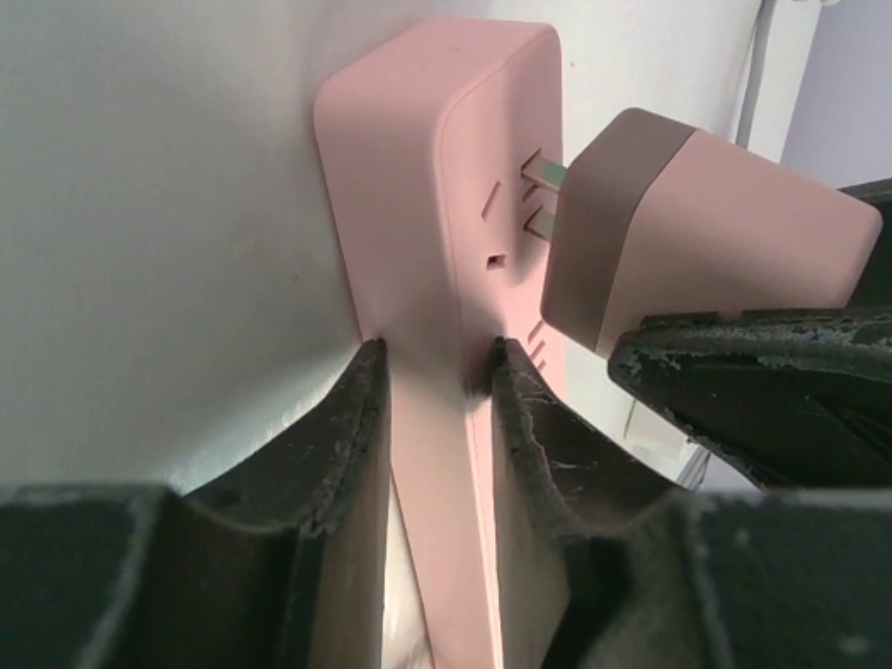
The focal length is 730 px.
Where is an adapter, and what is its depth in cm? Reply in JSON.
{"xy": [705, 235], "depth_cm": 11.1}
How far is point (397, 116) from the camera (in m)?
0.113
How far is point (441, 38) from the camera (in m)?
0.132
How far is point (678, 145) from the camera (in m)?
0.120
